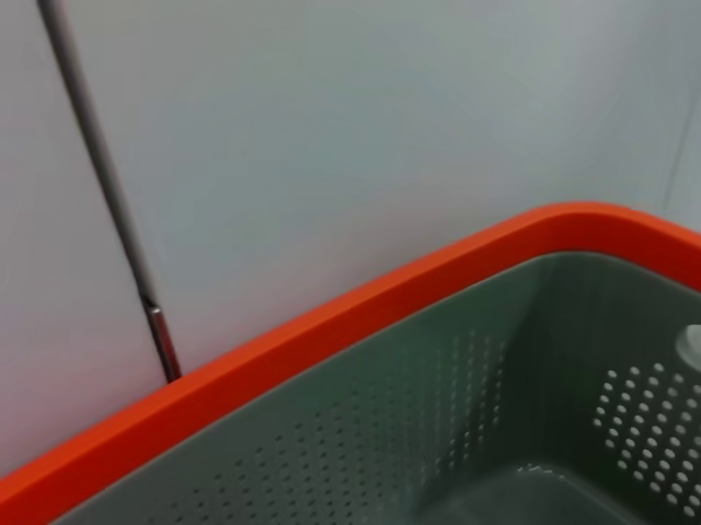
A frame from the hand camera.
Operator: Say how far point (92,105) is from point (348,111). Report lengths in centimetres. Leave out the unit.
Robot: 10
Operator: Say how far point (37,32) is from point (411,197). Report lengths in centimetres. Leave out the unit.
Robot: 17
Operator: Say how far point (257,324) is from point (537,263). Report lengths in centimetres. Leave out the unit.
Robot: 14
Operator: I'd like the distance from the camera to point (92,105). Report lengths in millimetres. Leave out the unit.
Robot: 195
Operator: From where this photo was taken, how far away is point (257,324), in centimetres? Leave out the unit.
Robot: 28
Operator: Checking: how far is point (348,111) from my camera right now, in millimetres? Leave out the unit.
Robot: 255
